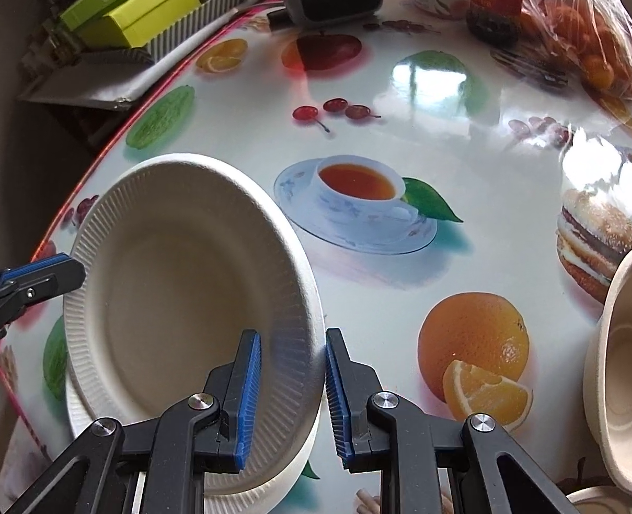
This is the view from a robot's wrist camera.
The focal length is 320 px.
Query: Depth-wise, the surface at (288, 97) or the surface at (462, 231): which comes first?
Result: The surface at (462, 231).
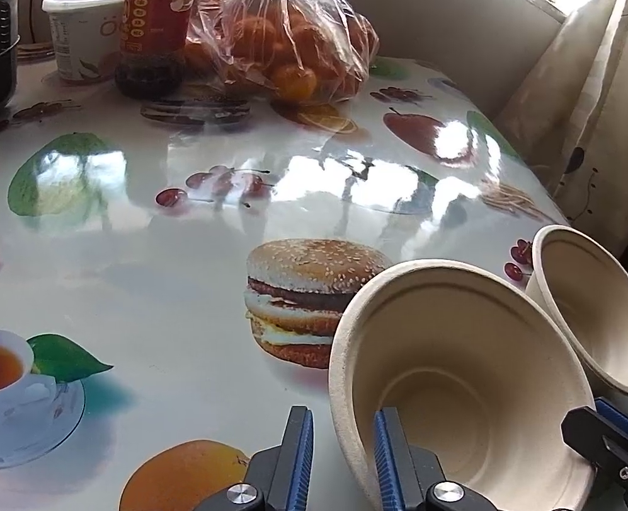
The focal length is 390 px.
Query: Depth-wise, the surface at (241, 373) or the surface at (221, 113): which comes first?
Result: The surface at (241, 373).
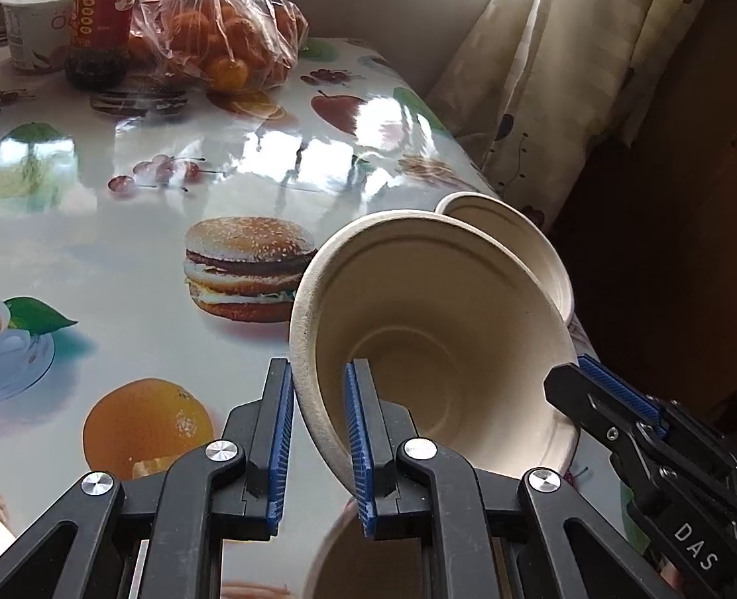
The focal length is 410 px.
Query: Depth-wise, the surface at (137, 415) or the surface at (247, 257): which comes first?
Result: The surface at (137, 415).
